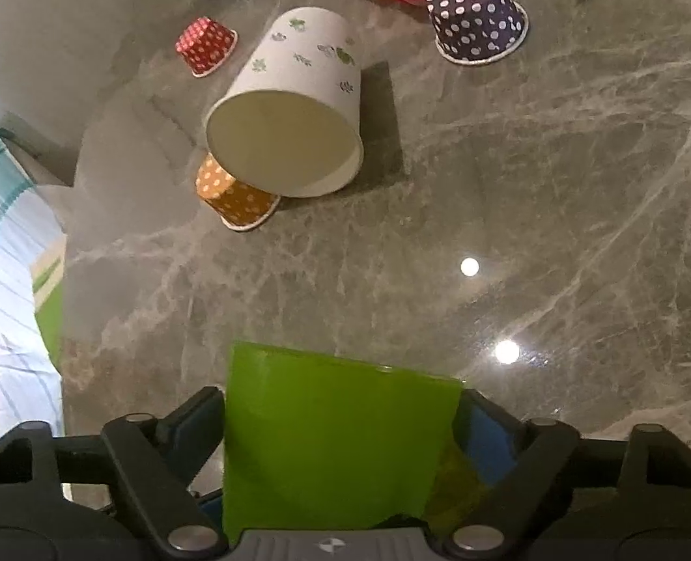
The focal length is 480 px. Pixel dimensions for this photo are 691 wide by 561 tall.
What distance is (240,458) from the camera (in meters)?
0.116

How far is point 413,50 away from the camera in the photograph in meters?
0.240

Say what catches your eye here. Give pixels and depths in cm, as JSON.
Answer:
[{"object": "polished marble table", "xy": [671, 171], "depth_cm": 14.8}]

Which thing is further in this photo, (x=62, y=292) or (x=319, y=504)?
(x=62, y=292)

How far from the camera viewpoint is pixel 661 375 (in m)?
0.131

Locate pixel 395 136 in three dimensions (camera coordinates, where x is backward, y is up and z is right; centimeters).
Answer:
(-22.5, 6.9, 2.4)

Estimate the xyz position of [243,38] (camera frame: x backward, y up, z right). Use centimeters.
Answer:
(-34.8, 19.3, -8.1)

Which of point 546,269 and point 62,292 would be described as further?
point 62,292

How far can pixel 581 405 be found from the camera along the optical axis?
0.144 metres

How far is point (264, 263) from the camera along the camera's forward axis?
0.244m

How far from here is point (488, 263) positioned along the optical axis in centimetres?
17.9

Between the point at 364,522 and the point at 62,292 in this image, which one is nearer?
the point at 364,522

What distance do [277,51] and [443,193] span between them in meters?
0.097

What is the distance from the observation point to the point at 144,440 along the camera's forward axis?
8.4cm

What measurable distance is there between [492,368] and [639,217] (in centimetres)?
7.7

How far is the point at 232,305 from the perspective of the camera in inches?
9.73

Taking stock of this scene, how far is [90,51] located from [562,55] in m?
0.745

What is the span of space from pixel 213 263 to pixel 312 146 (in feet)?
0.317
